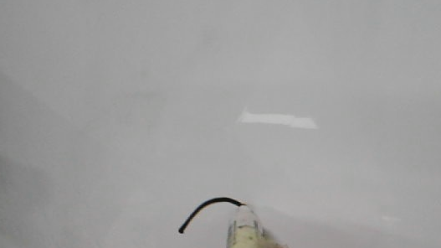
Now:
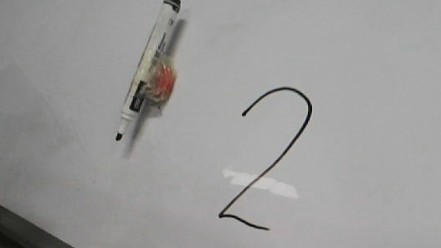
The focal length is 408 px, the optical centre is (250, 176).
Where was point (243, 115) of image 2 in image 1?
[180, 232]
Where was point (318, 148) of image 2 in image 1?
out of view
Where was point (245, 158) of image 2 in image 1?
out of view
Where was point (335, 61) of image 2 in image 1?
[286, 164]
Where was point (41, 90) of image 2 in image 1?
out of view
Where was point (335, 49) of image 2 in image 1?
[284, 145]
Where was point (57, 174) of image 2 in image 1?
out of view
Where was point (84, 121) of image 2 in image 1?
[7, 211]
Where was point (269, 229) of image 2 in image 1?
out of view
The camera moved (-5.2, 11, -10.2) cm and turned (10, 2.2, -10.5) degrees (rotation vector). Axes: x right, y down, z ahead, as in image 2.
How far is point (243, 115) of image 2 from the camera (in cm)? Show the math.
In image 1: (180, 232)
Lens distortion: small
Corrected for the turn = (180, 232) rotated by (-10, -2.2, 10.5) degrees = (145, 291)
Shift in y = 291 - 115 = 176 px
Pixels from centre = 291 - 176 = 115 px
Depth = (focal length · move down - pixels from centre · move ahead) / shift = (408 · 11 - 115 · (-10.2)) / 176 = (4488 - (-1173)) / 176 = 5661 / 176 = 32.2 cm
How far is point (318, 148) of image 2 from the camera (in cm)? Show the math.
In image 1: out of view, so can't triangulate
Depth by eye ≈ 28.2 cm
